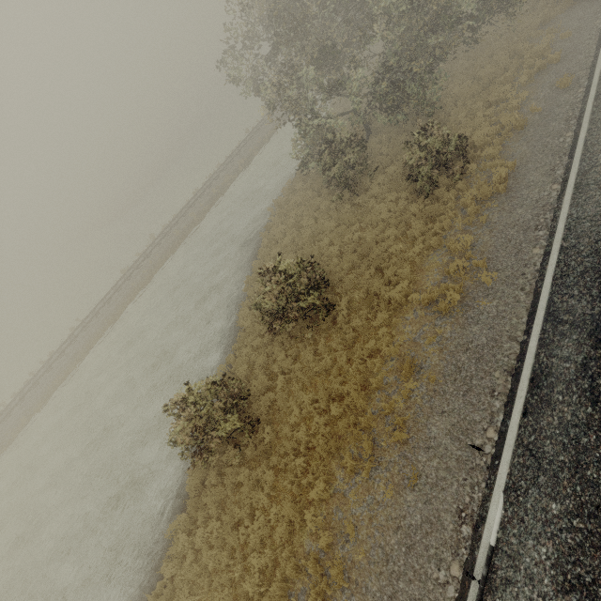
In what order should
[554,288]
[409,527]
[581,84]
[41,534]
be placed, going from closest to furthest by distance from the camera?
[409,527] < [554,288] < [581,84] < [41,534]

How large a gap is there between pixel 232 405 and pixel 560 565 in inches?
345

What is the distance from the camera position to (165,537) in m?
10.0

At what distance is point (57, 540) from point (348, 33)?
2925 cm

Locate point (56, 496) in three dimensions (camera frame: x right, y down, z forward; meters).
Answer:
(-13.01, 10.46, 16.05)

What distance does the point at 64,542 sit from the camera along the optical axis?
44.8 feet

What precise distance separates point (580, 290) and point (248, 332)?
12.0 m

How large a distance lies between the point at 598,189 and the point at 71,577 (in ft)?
78.2

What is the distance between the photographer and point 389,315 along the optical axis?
1110 cm

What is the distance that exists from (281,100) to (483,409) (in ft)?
53.5

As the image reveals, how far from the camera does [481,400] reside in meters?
7.84

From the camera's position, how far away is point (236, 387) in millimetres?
11430

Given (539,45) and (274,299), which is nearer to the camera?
(274,299)

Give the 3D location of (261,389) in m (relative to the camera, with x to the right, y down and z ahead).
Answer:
(-1.55, 3.52, 11.93)

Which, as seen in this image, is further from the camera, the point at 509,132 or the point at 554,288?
the point at 509,132

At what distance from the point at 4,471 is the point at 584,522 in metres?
31.5

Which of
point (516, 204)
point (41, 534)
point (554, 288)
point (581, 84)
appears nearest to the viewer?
point (554, 288)

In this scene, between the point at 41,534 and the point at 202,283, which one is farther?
the point at 202,283

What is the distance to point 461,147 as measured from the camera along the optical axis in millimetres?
12727

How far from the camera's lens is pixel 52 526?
14789mm

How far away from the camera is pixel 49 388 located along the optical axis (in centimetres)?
2378

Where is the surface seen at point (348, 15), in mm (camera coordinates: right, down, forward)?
(2546, -15005, 15820)
